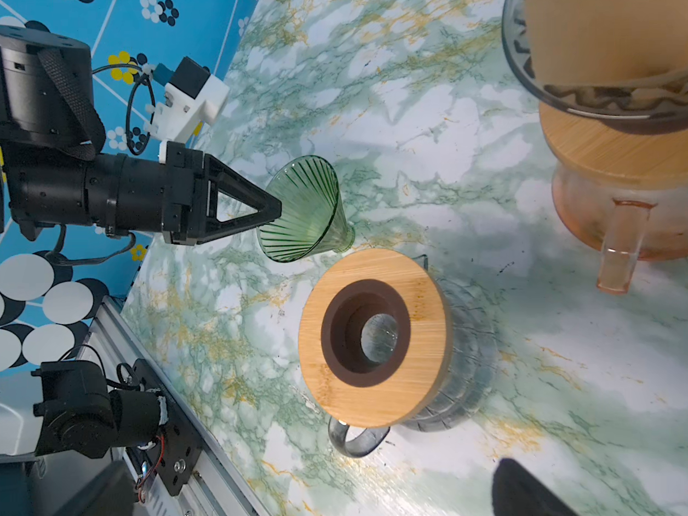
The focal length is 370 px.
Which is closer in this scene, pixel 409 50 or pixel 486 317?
pixel 486 317

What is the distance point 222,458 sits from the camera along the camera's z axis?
1.290ft

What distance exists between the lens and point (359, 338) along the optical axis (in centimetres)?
24.7

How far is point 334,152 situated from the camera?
43.5cm

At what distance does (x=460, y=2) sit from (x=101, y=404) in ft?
1.808

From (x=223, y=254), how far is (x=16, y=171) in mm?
268

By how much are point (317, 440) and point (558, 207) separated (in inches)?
10.45

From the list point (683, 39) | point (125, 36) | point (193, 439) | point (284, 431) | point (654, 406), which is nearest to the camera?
point (683, 39)

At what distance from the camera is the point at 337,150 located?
0.433m

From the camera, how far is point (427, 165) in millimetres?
361

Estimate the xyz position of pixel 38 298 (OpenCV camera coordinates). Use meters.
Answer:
(-0.531, 0.066, 0.589)

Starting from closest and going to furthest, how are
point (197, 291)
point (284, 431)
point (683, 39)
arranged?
point (683, 39) < point (284, 431) < point (197, 291)

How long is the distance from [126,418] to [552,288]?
1.494ft

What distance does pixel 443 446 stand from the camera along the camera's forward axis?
27.9 centimetres

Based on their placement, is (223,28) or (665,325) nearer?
(665,325)

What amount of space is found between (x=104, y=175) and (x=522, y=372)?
1.109 ft

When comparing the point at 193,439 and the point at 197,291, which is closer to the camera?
the point at 193,439

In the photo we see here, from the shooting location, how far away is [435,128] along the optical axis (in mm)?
368

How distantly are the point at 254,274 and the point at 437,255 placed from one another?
22.9 centimetres

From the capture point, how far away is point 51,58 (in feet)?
0.706

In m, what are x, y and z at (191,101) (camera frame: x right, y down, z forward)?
(-0.132, -0.127, 0.310)

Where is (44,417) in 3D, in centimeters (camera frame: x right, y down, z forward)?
(-30.1, 15.1, 33.8)

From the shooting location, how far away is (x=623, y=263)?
20.0 cm
